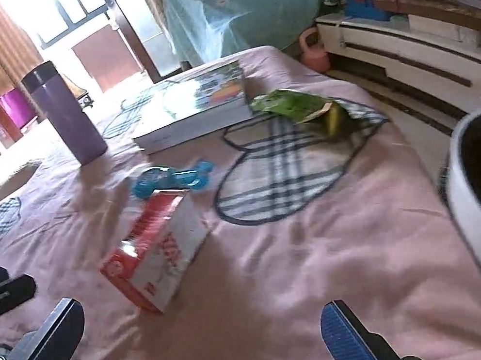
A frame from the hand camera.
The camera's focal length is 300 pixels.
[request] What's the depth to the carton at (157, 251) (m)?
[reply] 0.207 m
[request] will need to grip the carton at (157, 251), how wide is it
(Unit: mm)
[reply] 51 mm
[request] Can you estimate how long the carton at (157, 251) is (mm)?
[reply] 89 mm
